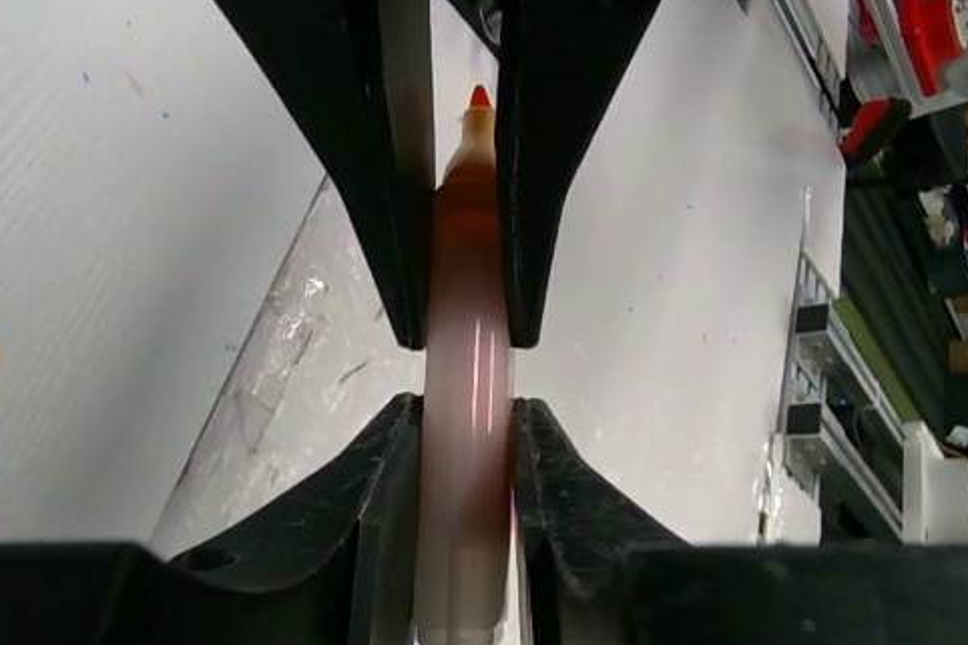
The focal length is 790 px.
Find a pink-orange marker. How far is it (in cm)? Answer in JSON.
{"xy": [464, 509], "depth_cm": 9.0}
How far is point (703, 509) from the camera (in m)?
0.58
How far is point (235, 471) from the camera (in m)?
0.29
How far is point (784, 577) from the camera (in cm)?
3.3
